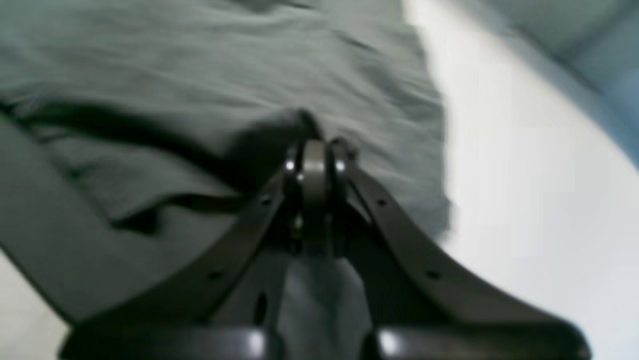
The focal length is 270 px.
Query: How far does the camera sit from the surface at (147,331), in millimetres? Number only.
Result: 38
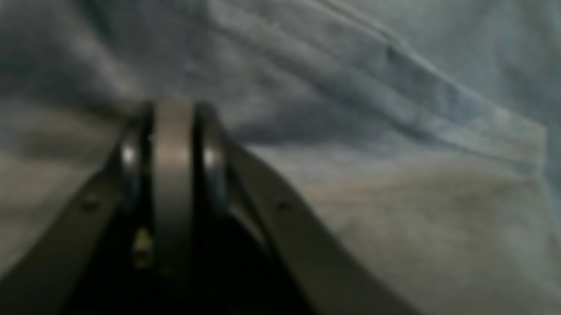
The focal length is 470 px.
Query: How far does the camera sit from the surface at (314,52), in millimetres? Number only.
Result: 133
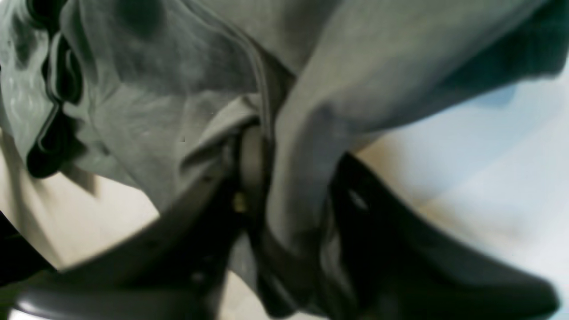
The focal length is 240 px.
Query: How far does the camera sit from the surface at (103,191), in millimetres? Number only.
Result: 218
